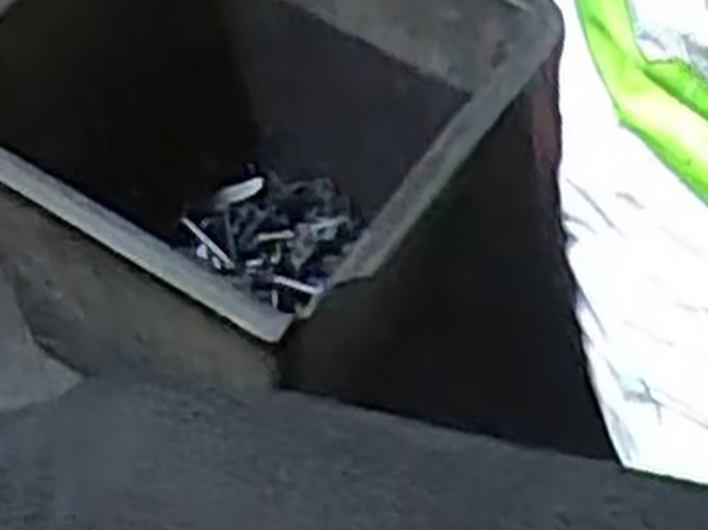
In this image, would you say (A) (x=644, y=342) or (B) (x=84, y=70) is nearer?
(A) (x=644, y=342)

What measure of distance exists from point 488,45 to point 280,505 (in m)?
0.386

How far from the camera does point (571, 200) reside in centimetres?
76.0

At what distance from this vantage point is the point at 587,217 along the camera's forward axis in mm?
750

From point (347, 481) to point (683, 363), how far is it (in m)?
0.322

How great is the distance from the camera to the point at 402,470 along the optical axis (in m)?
0.468

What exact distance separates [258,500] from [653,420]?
38.1 cm

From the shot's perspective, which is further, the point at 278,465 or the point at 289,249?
the point at 289,249

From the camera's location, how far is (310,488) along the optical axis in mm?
453

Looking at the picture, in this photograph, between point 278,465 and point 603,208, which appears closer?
point 278,465

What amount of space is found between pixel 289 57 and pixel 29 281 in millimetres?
214

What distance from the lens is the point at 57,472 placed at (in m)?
0.480

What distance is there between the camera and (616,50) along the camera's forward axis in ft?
2.229

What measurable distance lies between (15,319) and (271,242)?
0.180m

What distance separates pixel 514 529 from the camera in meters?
0.448

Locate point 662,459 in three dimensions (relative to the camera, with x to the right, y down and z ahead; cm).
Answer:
(17.6, 11.1, 79.6)

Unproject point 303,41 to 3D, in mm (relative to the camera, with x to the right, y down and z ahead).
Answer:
(-31, -137, 857)

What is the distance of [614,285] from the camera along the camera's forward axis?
745 millimetres

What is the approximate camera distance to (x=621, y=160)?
694 mm

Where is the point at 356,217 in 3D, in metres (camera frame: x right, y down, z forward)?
(0.002, -0.032, 0.950)

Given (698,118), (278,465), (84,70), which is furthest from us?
(84,70)

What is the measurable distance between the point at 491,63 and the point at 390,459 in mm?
355

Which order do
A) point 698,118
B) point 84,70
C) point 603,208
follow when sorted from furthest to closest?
point 84,70 > point 603,208 > point 698,118
